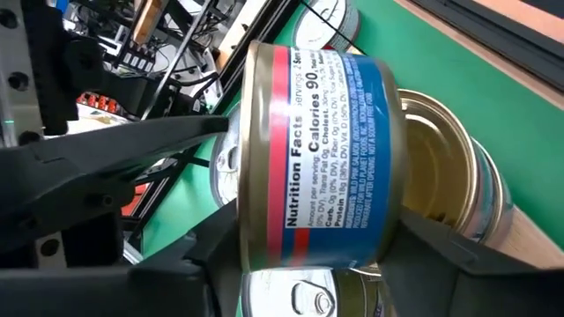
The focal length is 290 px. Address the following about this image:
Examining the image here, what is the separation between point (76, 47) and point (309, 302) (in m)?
0.177

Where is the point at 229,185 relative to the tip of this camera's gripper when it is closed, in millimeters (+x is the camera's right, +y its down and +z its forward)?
(-48, 2, 101)

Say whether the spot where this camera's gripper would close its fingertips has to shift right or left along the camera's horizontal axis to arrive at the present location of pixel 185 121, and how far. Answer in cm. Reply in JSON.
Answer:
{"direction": "left", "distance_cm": 3.4}

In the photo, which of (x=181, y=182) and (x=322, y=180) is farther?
(x=181, y=182)

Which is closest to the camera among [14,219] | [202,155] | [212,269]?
[212,269]

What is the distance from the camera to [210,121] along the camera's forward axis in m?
0.070

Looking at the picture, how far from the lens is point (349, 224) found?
80 mm

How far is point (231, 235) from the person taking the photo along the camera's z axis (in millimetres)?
75

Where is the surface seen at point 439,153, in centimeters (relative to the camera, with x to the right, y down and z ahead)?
(6.7, -0.2, 12.1)

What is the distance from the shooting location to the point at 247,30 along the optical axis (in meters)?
0.537

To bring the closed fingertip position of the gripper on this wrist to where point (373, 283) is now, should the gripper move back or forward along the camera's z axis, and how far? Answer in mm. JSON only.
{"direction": "forward", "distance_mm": 69}

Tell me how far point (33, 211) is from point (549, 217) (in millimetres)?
255

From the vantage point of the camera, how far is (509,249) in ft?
0.540

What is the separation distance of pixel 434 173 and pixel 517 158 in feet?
0.399

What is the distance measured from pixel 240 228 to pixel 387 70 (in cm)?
6.5

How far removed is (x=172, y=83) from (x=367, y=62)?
1.514 ft

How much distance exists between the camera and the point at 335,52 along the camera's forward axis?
93 mm

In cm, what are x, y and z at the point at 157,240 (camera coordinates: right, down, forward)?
(-29.8, 20.0, 68.8)

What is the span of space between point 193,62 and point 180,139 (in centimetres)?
63.2

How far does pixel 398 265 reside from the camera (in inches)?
3.23

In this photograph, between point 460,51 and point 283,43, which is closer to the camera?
point 460,51

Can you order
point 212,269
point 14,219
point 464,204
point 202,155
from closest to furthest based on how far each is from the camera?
point 212,269 → point 14,219 → point 464,204 → point 202,155

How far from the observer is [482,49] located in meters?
0.230

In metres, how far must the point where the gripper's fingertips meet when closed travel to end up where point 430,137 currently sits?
0.064

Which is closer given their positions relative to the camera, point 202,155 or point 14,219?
point 14,219

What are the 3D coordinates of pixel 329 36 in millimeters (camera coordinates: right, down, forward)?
(56, -143, 339)

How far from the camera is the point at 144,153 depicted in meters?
0.074
